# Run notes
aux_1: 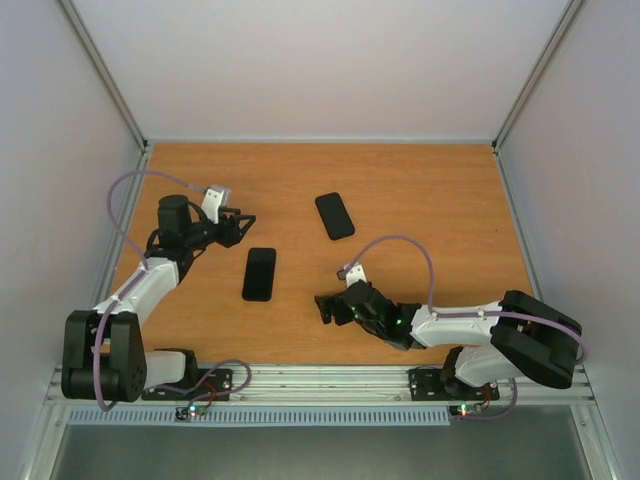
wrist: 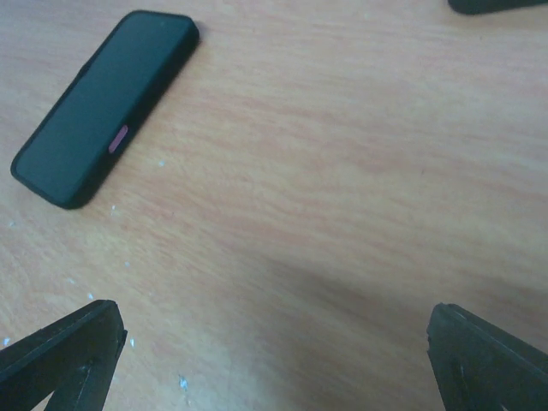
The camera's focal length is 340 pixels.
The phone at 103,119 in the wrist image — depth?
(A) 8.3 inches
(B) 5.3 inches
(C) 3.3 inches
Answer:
A
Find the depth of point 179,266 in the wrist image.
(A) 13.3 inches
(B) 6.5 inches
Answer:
B
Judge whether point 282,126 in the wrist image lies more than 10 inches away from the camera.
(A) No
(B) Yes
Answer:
A
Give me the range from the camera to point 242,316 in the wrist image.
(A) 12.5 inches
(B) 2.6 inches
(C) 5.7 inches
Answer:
C
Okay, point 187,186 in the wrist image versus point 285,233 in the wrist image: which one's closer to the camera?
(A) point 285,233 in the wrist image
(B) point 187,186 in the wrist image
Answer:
A
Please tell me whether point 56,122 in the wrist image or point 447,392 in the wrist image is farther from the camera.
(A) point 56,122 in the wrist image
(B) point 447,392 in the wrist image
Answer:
A
